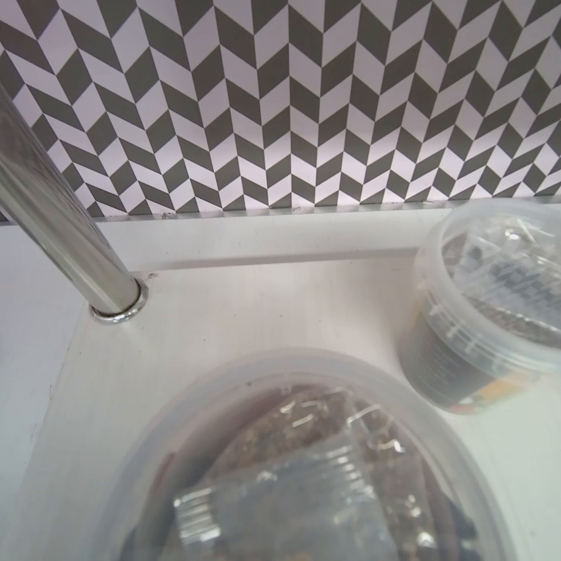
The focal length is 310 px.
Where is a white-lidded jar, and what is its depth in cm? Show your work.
Location: (530, 295)
Opposite edges: (482, 200), (538, 379)
Apparent size = √((538 − 482)² + (379 − 200)²) = 188 px
Physical size ≈ 6.7 cm
Distance from the camera = focal length × physical size / apparent size = 310 × 6.7 / 188 = 11.0 cm
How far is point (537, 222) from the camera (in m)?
0.125
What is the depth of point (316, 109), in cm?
27.2
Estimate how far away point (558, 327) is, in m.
0.109
